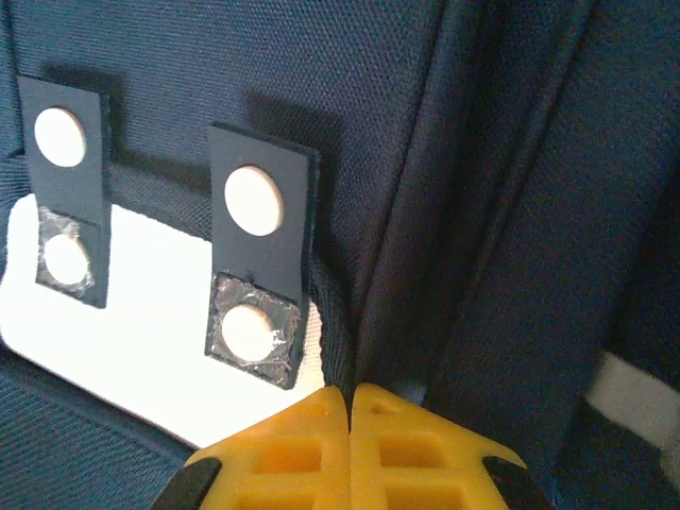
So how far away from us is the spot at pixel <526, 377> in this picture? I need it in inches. 3.4 inches
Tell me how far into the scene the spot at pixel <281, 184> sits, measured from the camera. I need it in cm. 8.7 centimetres
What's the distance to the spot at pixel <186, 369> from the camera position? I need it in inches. 4.4 inches
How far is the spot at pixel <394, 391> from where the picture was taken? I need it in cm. 9.5 centimetres
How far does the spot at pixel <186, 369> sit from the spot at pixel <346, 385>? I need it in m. 0.047 metres
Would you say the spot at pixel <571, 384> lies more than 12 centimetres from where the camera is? No
